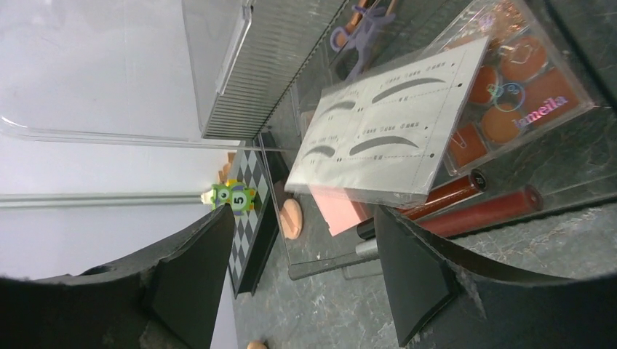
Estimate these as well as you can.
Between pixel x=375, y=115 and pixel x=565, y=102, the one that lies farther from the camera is pixel x=375, y=115.
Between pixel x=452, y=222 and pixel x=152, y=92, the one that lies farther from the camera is pixel x=152, y=92.
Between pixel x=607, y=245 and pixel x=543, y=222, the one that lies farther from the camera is pixel x=543, y=222.
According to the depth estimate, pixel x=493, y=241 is 20.7 cm from the camera.
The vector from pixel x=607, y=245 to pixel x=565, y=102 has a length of 8.6 cm.
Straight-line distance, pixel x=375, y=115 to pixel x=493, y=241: 11.4 cm.
